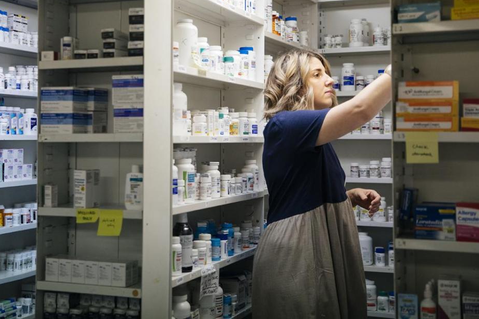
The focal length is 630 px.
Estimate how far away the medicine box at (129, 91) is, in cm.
309.8
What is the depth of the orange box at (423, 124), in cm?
243.0
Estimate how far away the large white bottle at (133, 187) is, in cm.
308.8
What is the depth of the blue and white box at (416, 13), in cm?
244.3
